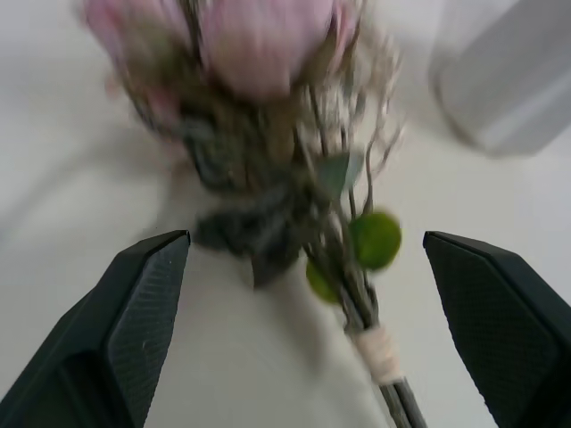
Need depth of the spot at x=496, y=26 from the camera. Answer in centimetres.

19.8 centimetres

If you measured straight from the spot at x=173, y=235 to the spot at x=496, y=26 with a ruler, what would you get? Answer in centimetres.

21.6 centimetres

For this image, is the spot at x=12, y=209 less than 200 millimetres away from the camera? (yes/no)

yes

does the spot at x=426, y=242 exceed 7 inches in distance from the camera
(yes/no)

no

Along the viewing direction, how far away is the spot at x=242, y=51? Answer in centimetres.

9.3 centimetres

